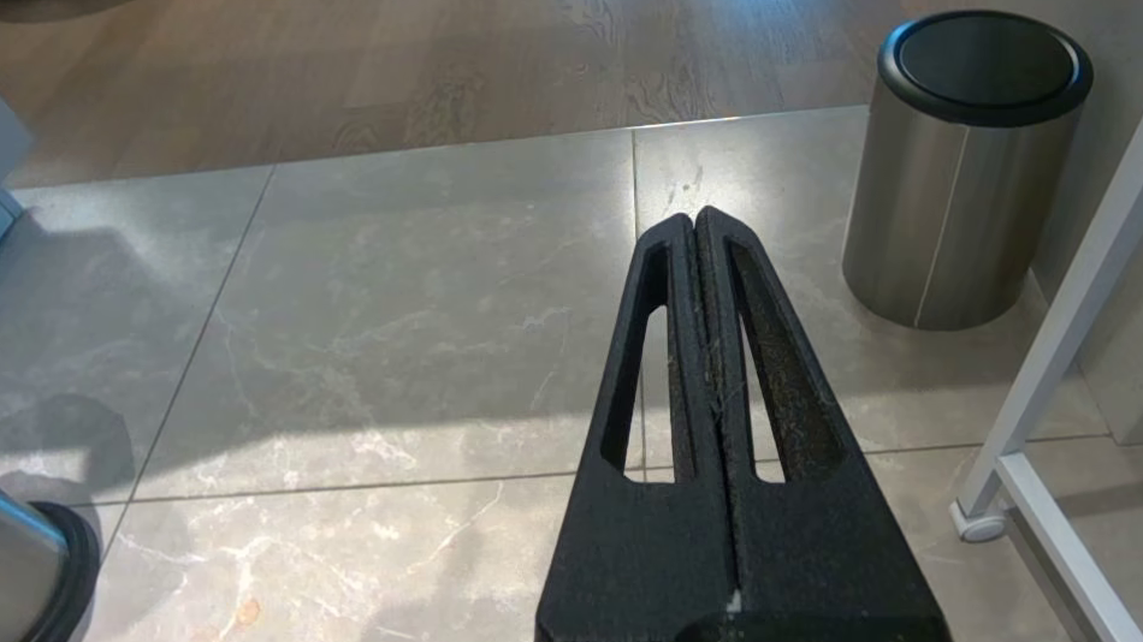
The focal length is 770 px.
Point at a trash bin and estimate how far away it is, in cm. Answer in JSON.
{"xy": [981, 69], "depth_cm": 77.6}
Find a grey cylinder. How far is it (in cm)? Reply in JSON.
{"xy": [12, 576], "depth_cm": 74.0}
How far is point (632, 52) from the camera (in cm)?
137.9
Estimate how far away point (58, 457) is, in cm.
92.4
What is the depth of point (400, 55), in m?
1.44
